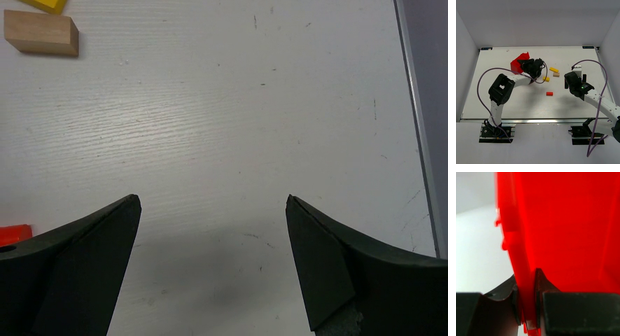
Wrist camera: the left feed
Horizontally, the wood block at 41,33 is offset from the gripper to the left.
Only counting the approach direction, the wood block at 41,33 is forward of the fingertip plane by 15 cm.
